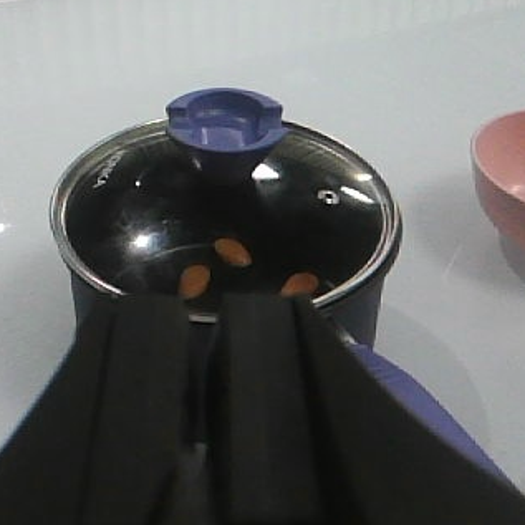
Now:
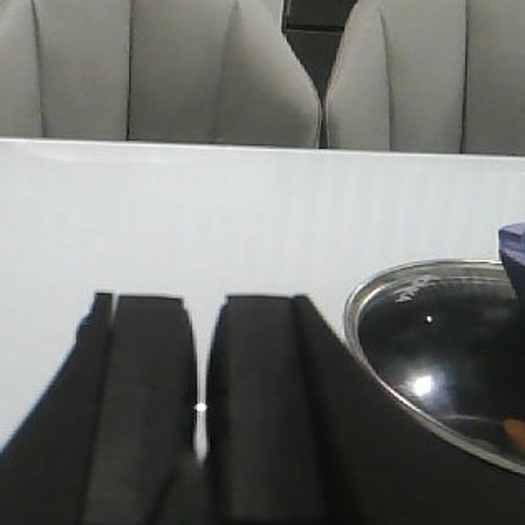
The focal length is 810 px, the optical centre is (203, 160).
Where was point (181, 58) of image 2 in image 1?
out of view
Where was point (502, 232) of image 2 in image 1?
[170, 109]
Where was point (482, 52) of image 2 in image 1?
out of view
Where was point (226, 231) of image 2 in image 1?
out of view
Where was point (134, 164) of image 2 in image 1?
out of view
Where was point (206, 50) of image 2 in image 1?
out of view
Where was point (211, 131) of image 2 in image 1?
out of view
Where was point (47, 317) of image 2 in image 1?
out of view
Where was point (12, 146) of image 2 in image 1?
out of view
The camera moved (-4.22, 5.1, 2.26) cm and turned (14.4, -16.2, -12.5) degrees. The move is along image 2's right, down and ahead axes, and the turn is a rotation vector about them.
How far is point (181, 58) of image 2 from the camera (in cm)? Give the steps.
In image 1: out of view, so can't triangulate
Estimated depth: about 115.5 cm
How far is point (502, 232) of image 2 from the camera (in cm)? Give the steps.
In image 1: (170, 109)
Lens distortion: small
Without the rotation = (170, 109) rotated by (-14.4, 16.2, 12.5) degrees = (393, 336)
Parallax in x = 393 - 502 = -109 px
Pixels from centre = 393 - 203 = 190 px
Depth = (focal length * move right - pixels from centre * move ahead) / parallax = (810 * (-4.22) - 190 * 2.26) / (-109) = (-3418.2 - 429.4) / (-109) = -3847.6 / (-109) = 35.3 cm
